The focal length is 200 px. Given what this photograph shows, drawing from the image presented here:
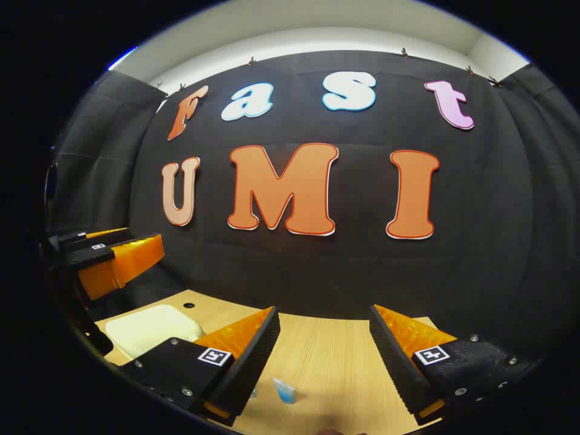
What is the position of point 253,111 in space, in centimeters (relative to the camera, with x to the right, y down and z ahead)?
(-15.2, -43.8, 60.9)

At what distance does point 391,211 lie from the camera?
0.494 m

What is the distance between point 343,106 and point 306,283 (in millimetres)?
661

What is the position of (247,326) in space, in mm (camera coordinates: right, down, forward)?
(-32, 82, 111)

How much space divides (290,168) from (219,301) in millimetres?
678

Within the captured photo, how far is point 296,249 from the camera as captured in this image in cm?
58.7

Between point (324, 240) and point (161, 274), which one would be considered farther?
point (161, 274)

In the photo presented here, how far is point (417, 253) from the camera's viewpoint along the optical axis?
0.480m

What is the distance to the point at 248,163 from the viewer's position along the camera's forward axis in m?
0.604

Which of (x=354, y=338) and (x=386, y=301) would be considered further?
(x=386, y=301)

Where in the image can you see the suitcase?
(150, 330)

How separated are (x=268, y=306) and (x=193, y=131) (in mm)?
869

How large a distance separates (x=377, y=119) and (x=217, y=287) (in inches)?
35.60

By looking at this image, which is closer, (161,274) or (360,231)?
(360,231)

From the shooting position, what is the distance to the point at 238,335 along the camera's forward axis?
97 millimetres

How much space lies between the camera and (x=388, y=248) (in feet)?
1.663

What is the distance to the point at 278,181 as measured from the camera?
57.4 cm

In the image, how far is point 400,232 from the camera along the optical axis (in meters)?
0.490
